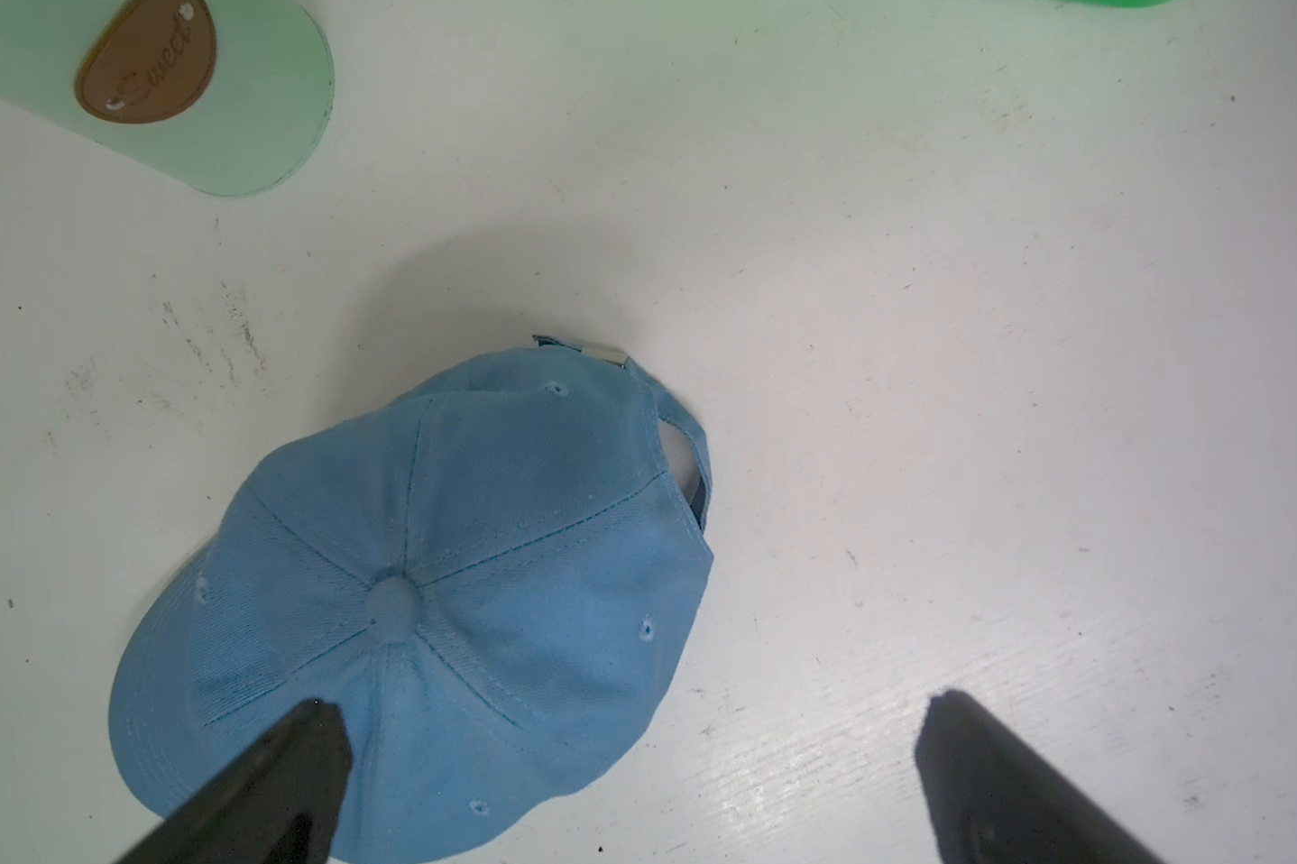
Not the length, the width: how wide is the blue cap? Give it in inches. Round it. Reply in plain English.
About 5 inches across.
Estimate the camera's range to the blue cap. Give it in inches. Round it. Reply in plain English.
I'd estimate 7 inches.
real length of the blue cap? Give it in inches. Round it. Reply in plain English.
Approximately 11 inches.
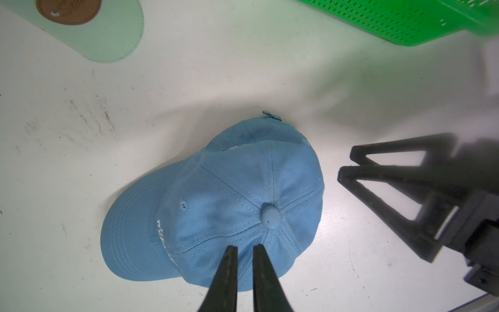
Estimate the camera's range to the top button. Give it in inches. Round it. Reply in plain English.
I'd estimate 5 inches.
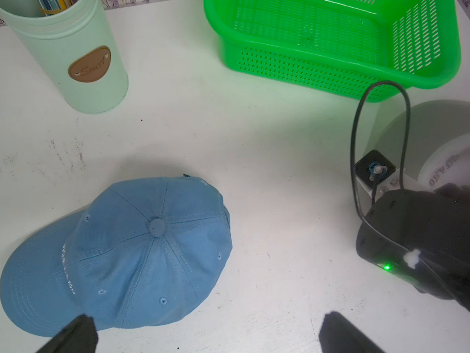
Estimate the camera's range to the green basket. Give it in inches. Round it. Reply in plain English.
I'd estimate 14 inches.
